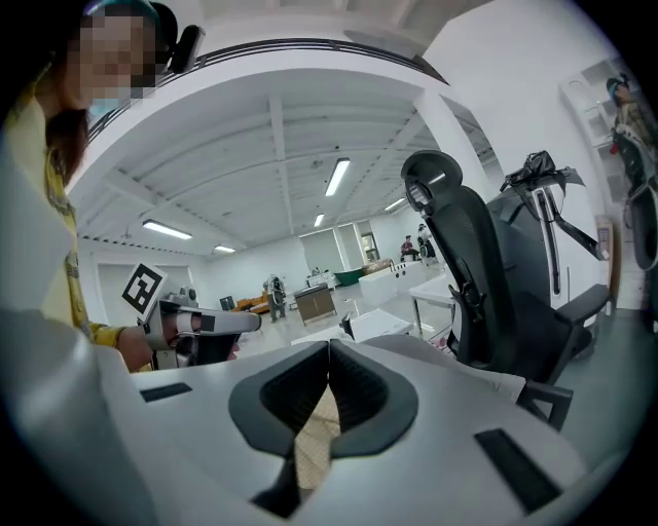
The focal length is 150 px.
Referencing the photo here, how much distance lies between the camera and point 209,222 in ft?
9.522

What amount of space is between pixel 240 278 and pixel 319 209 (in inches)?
134.70

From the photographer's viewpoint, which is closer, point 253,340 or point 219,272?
point 253,340

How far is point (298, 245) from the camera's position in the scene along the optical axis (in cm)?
507.7

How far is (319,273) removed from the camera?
5.043 meters

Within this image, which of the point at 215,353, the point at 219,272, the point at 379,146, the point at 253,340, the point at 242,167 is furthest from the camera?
the point at 219,272

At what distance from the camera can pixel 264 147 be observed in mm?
1632

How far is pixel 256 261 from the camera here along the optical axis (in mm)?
4843

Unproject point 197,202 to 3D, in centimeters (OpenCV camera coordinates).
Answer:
(-225.6, -104.6, 209.7)

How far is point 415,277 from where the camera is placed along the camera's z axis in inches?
130.11

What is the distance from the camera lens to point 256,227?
4.266 meters

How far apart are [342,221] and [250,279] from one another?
364.1 cm

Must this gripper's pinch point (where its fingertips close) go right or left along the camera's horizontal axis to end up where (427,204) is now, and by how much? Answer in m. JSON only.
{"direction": "right", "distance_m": 0.318}

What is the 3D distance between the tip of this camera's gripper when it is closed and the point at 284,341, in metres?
3.046

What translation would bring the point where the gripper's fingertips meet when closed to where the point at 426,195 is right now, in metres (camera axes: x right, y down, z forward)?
(0.328, -0.280, 0.340)

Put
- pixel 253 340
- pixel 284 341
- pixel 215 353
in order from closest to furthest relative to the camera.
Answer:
pixel 215 353 → pixel 284 341 → pixel 253 340

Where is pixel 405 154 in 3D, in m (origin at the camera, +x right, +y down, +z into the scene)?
(1.578, -2.280, 2.668)

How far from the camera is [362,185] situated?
3557 mm

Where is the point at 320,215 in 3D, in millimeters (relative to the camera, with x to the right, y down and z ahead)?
(-277, -1419, 4415)

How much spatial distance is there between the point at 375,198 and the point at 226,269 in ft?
17.921

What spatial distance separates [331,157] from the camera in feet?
7.562

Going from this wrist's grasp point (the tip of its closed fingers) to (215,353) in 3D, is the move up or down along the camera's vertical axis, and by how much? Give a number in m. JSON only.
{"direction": "down", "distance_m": 0.074}

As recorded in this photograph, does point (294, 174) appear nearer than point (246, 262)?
Yes

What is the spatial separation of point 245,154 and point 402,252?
5.178 m

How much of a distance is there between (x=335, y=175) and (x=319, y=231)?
9.370ft

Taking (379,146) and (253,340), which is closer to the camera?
(379,146)

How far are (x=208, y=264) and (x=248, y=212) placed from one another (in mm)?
3030
